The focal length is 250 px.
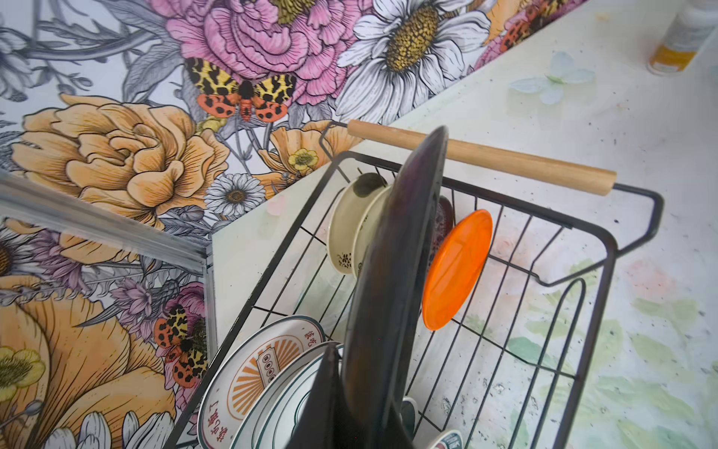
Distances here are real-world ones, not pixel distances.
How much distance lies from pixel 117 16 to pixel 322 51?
9.93 inches

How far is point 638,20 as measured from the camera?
1.402ft

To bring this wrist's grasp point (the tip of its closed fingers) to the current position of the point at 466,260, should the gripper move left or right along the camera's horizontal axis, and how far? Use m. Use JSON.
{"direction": "right", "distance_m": 0.144}

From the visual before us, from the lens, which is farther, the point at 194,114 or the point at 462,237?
the point at 194,114

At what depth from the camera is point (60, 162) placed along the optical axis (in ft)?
1.257

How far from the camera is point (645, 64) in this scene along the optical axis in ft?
1.299

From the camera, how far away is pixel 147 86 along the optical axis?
352 millimetres

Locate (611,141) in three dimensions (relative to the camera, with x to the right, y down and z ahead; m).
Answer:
(0.389, -0.104, 0.374)

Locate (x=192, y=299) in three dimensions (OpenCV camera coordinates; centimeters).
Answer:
(-36.5, 17.9, 58.4)

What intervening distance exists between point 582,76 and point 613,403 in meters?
0.454

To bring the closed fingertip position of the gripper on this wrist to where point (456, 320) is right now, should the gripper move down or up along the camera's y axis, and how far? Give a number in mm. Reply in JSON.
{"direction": "down", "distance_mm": 88}

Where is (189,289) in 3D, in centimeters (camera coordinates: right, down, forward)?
(-37.5, 15.9, 59.0)

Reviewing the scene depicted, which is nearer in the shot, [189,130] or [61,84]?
[61,84]

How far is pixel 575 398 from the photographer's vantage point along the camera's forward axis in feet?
0.600

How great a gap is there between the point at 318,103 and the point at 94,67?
301 millimetres

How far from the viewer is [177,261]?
588 millimetres

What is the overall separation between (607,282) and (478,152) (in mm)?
141

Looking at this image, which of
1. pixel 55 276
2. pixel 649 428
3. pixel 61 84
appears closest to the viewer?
pixel 649 428

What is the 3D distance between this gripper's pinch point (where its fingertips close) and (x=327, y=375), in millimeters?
23

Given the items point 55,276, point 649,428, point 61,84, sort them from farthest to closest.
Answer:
1. point 55,276
2. point 61,84
3. point 649,428

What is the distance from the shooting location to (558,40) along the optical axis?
1.543 ft

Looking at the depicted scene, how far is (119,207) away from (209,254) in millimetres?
205

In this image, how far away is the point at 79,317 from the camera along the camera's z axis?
38.8 centimetres

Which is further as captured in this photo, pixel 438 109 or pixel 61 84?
pixel 438 109

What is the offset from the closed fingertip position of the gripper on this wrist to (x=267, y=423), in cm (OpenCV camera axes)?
(-8.1, 14.3, 15.8)

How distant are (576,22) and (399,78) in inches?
13.48

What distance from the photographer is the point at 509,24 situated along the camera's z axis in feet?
1.577
